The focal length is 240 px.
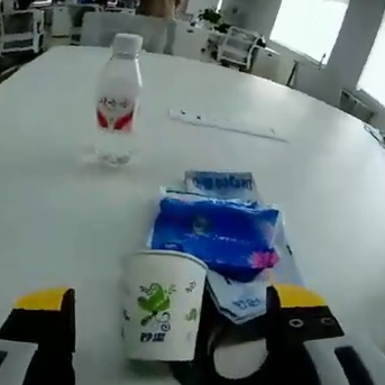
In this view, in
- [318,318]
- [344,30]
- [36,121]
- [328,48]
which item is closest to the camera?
[318,318]

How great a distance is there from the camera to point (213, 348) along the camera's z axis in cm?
17.7

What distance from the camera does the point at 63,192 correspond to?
260 mm

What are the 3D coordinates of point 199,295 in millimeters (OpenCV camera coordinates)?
(6, 80, 172)

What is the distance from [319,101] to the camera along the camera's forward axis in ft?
3.599

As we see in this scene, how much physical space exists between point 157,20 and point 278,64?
2787 millimetres

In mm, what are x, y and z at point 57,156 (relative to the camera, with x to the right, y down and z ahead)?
(-192, -51, 298)

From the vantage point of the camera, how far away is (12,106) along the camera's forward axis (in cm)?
35.7

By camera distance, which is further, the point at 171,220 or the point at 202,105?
the point at 202,105

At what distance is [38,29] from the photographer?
170.1 centimetres

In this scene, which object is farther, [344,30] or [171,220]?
[344,30]

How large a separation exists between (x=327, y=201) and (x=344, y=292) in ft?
0.630

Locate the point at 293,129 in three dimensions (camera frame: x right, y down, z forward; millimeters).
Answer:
(289, -175, 615)

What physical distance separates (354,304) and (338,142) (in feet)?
1.987

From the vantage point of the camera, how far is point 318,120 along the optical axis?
0.793 metres

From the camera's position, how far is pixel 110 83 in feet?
0.757

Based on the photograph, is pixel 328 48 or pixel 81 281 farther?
pixel 328 48

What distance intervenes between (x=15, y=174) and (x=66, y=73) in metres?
0.419

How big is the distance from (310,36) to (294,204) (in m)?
3.796

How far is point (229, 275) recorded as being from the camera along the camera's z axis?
0.215 m

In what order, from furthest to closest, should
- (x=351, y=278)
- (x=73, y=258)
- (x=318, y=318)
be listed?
1. (x=351, y=278)
2. (x=73, y=258)
3. (x=318, y=318)

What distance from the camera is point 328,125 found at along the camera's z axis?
803 millimetres

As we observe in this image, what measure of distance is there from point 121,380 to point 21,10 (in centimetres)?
288.2
